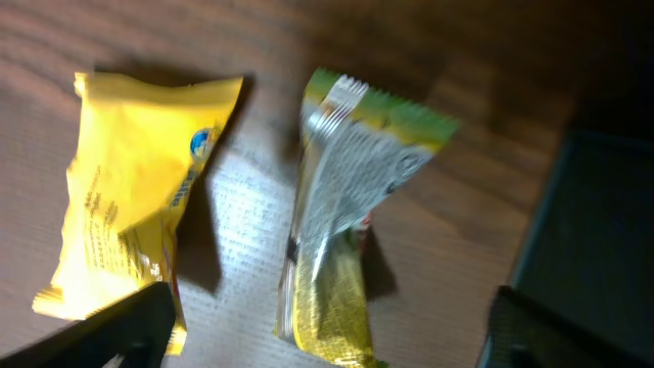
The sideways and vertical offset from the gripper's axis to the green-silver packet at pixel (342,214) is 0.005 m right and 0.015 m up.
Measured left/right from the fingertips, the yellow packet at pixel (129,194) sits 0.067 m left.
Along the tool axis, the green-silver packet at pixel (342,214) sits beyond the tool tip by 0.024 m.
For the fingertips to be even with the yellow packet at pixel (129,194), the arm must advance 0.028 m.
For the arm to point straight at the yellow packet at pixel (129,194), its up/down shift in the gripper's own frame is 0.020 m up.
